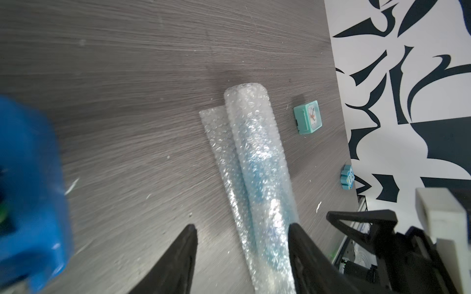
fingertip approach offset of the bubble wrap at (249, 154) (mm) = 118
